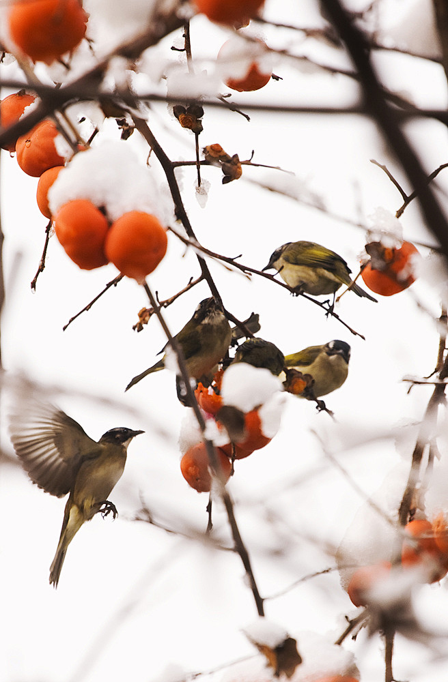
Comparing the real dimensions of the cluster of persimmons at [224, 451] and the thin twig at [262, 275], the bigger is the thin twig.
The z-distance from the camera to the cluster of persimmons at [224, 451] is 111 centimeters.
